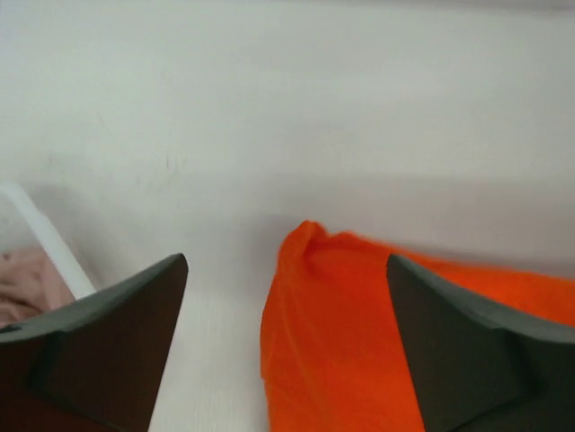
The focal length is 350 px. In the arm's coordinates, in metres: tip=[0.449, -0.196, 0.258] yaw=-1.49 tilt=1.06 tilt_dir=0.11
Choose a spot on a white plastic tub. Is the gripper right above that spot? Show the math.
White plastic tub: at (16, 224)
Spot straight below the gripper: (301, 275)
Error right in the picture ≈ -0.280 m
Error up in the picture ≈ 0.049 m
Picture right, in the arm's axes = (cos(yaw), sin(yaw)) = (cos(-1.49), sin(-1.49)) = (0.081, -0.997)
Picture up, in the arm's axes = (-sin(yaw), cos(yaw)) = (0.997, 0.081)
Move = error right × picture right + error up × picture up = -0.280 × (0.081, -0.997) + 0.049 × (0.997, 0.081) = (0.026, 0.283) m
Goal = tip + move = (0.449, -0.196) + (0.026, 0.283) = (0.475, 0.087) m
Length of the move = √(0.026² + 0.283²) = 0.284 m
Lined up (within 0.02 m)? 0.284 ≥ 0.02, so no
